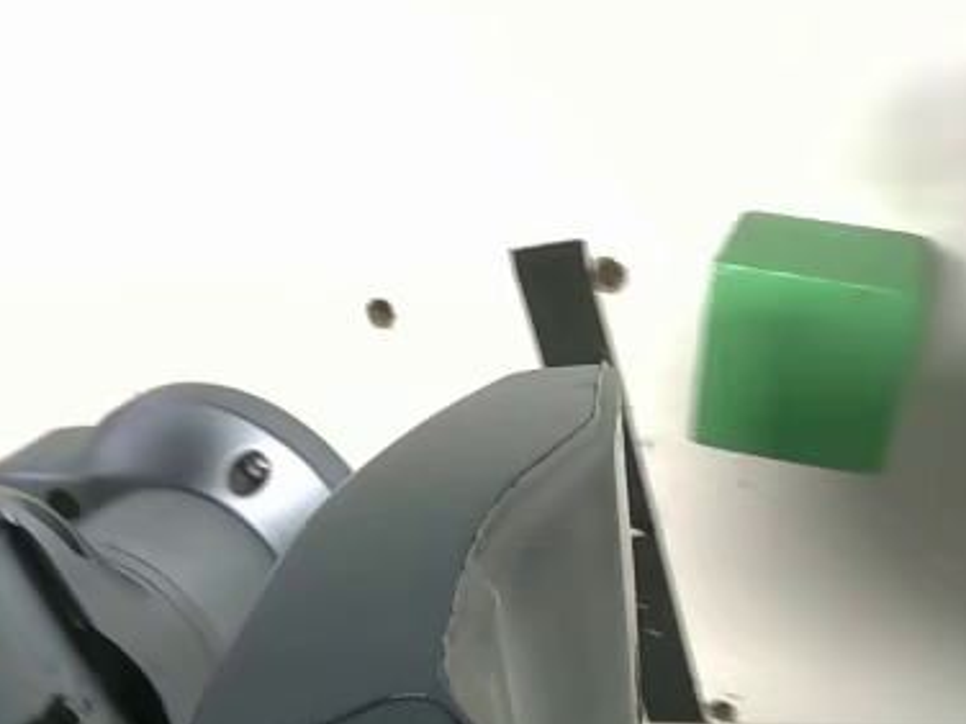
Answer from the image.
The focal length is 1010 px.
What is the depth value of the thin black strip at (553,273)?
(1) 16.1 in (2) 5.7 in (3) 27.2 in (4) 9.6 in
4
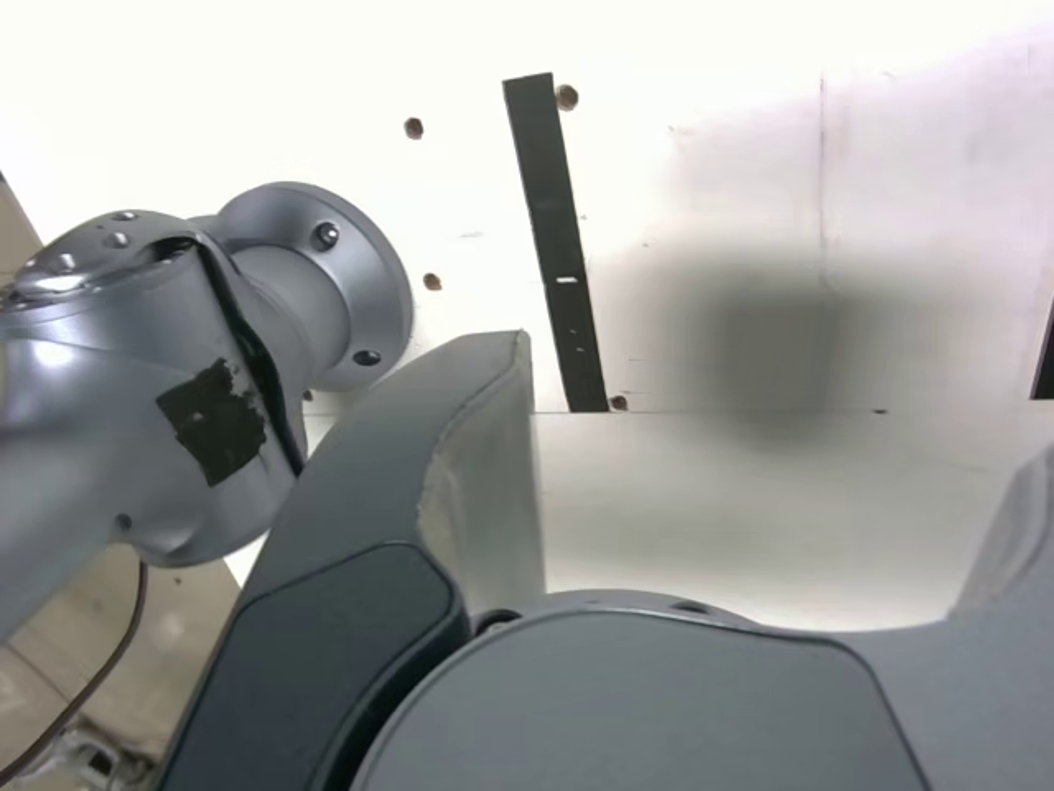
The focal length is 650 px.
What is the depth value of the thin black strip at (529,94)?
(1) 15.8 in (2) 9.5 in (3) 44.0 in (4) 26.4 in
2
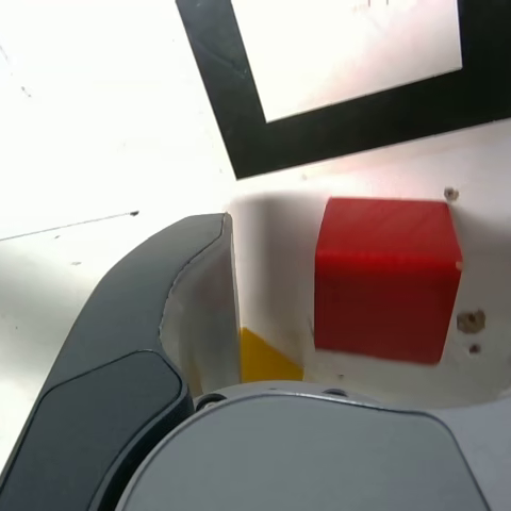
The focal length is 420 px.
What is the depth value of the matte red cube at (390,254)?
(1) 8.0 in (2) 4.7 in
2
